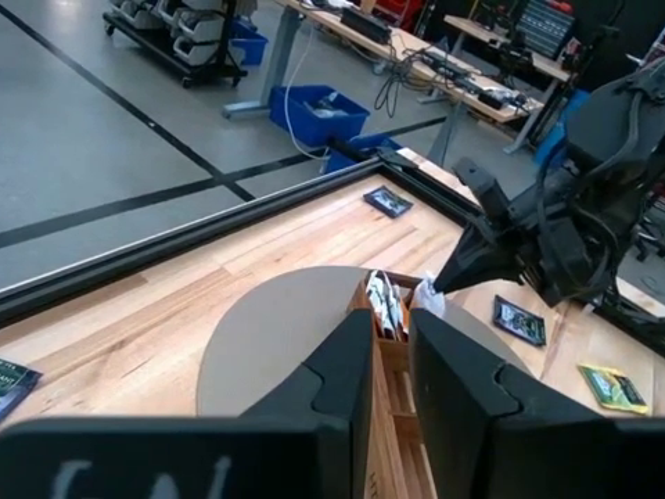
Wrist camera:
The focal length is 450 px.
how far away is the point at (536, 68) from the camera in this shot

131.8 inches.

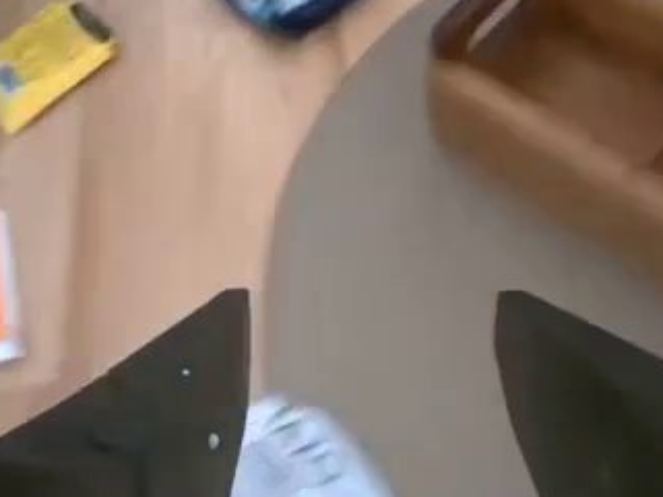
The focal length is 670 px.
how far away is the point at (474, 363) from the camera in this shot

9.7 inches.

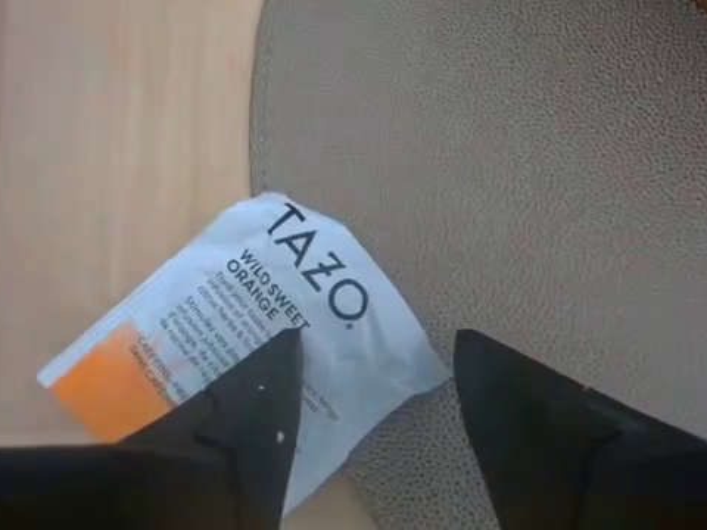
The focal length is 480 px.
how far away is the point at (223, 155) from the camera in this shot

5.1 inches.

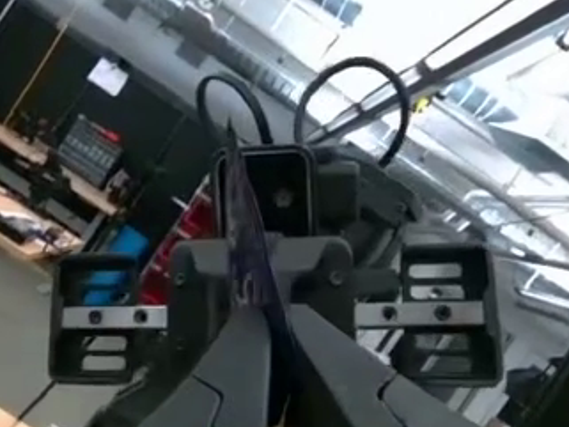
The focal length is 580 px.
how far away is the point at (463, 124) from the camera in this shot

173.1 inches.

